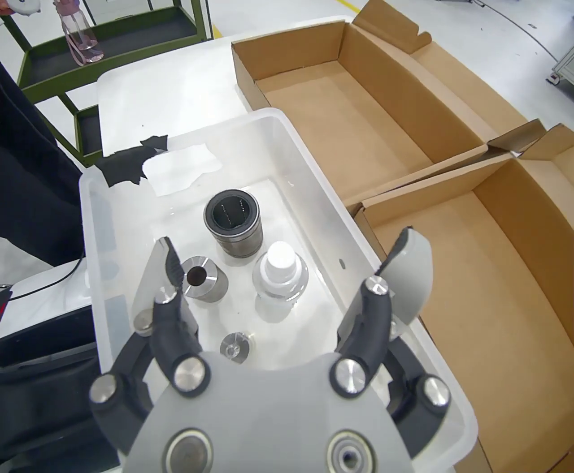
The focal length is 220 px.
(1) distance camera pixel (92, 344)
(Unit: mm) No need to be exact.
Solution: 553
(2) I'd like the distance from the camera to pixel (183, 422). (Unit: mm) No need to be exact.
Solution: 49
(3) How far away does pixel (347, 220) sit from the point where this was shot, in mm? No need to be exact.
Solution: 162
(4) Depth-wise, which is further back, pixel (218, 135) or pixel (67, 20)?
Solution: pixel (67, 20)
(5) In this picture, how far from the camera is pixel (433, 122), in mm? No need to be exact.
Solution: 274
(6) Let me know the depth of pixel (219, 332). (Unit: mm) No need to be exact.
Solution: 220
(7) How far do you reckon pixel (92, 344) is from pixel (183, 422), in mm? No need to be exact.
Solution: 737
